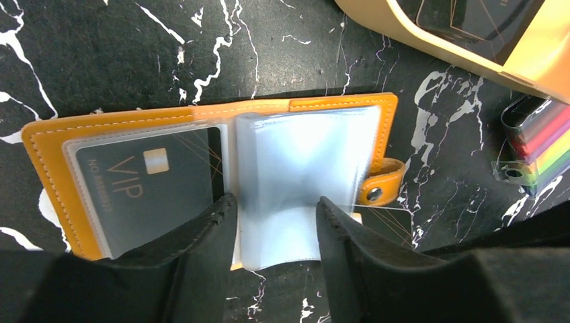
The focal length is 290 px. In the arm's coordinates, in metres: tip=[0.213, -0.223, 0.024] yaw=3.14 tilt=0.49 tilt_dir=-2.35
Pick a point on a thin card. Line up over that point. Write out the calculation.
Thin card: pixel (386, 225)
Going straight down, the gripper lands at: (275, 199)
Error right in the picture ≈ 0.085 m
Error up in the picture ≈ -0.050 m
Picture right, in the arm's axes = (cos(yaw), sin(yaw)) = (cos(3.14), sin(3.14)) = (-1.000, 0.002)
Picture up, in the arm's axes = (-sin(yaw), cos(yaw)) = (-0.002, -1.000)
Move = error right × picture right + error up × picture up = 0.085 × (-1.000, 0.002) + (-0.050) × (-0.002, -1.000) = (-0.085, 0.050) m
Target = tip + move = (0.213, -0.223) + (-0.085, 0.050) = (0.128, -0.173) m
Length of the move = √((-0.085)² + 0.050²) = 0.099 m
Lined up already (within 0.02 m)? 0.099 ≥ 0.02, so no
